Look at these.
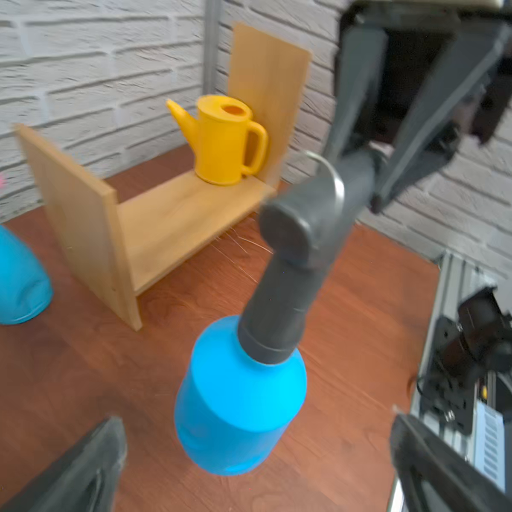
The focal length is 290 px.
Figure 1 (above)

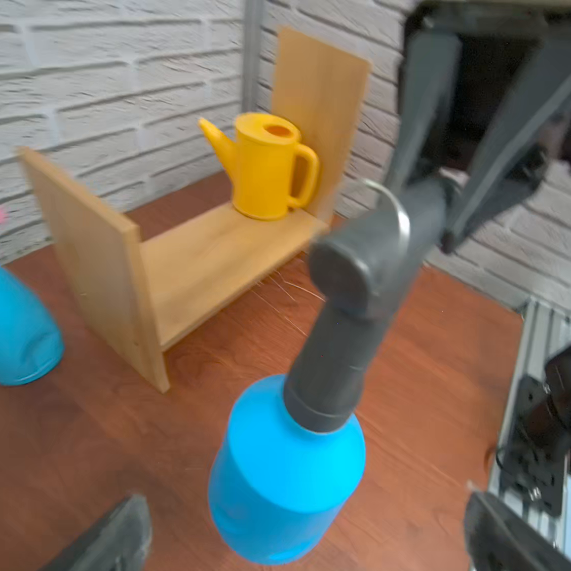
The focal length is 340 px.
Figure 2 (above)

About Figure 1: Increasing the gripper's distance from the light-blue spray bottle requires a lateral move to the right.
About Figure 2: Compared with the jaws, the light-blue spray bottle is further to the left in the image.
